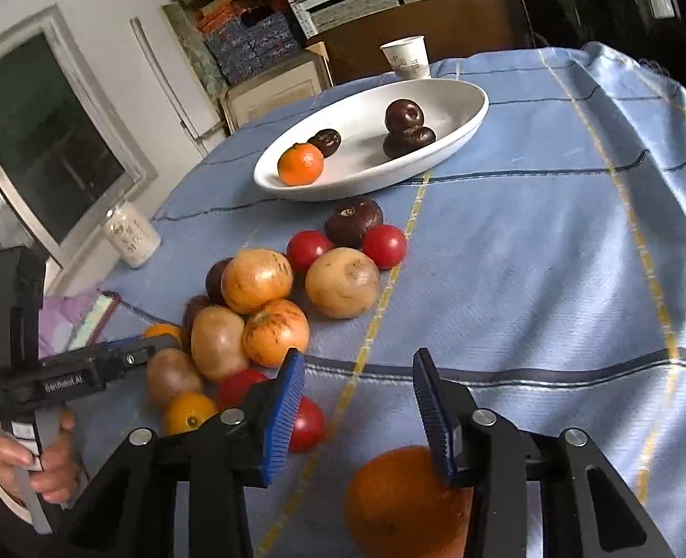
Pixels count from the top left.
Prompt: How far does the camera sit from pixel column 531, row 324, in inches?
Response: 5.2 in

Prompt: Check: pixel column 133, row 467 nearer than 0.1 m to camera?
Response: yes

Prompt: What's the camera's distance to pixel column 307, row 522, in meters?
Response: 0.109 m

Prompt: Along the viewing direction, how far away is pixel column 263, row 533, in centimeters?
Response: 10.9 cm

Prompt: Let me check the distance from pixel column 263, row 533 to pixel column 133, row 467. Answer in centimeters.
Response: 9.2 cm

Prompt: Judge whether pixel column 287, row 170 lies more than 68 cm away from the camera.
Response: no

